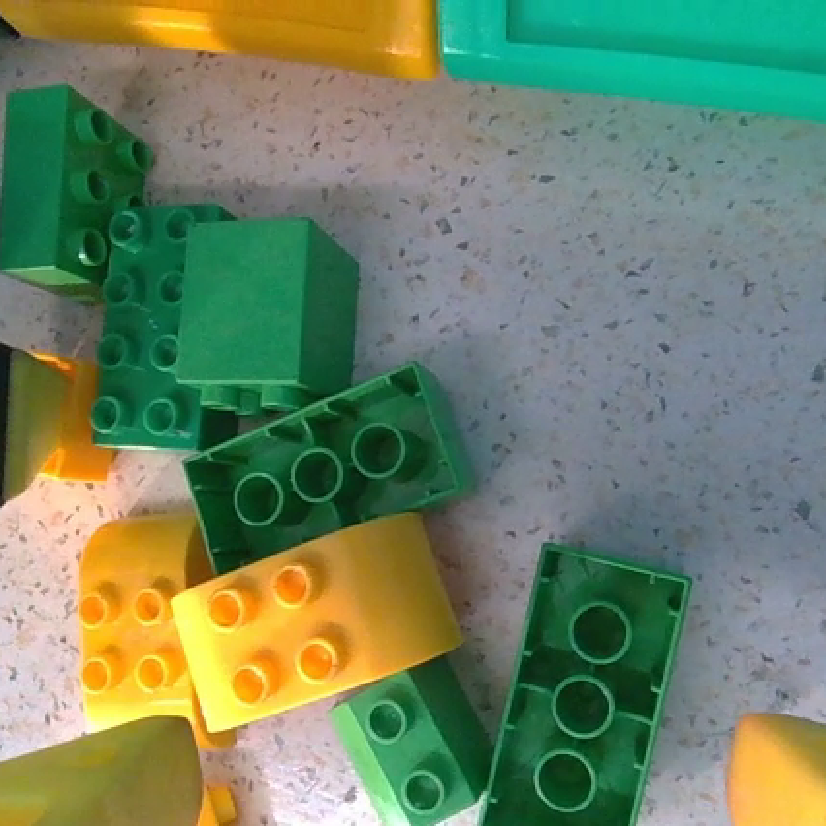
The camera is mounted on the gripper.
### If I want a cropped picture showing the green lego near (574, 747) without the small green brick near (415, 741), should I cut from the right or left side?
left

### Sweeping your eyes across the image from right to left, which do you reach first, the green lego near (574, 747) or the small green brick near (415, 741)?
the green lego

